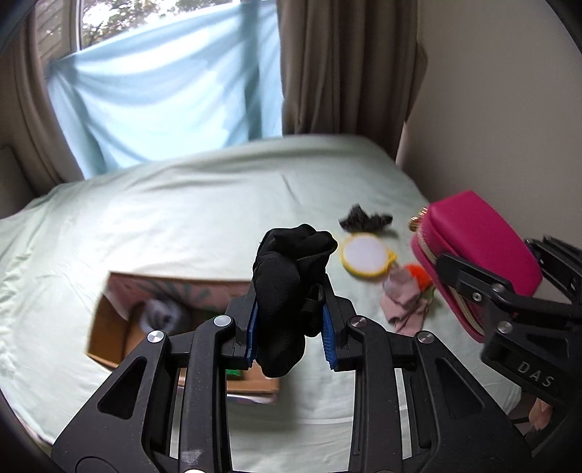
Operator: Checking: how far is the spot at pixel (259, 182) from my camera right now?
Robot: Roughly 0.611 m.
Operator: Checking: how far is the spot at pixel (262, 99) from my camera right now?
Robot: Roughly 0.819 m.
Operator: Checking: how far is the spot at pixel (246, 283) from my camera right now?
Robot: Roughly 0.292 m.
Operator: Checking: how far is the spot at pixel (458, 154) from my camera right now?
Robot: Roughly 0.524 m.
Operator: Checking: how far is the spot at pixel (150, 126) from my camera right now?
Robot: Roughly 0.758 m.
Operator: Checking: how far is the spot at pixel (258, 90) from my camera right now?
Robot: Roughly 0.784 m.
